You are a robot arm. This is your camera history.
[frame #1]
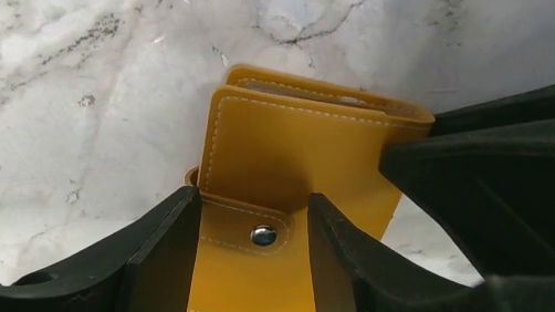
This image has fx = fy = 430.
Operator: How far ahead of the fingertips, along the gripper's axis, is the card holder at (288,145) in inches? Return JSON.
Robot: {"result_in": 0.5}
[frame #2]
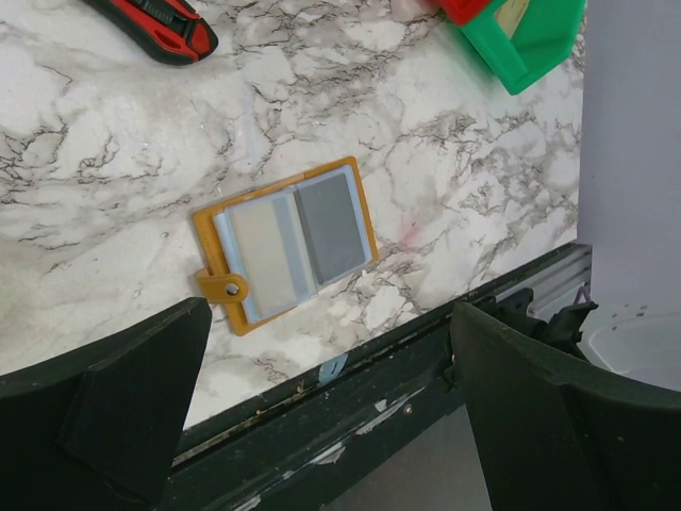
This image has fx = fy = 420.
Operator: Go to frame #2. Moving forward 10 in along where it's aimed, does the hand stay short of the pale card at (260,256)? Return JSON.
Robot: {"result": false}
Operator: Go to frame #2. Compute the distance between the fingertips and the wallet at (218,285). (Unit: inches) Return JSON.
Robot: {"result_in": 6.4}
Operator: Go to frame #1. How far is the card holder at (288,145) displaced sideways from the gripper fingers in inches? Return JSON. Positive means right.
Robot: {"right_in": 0.5}
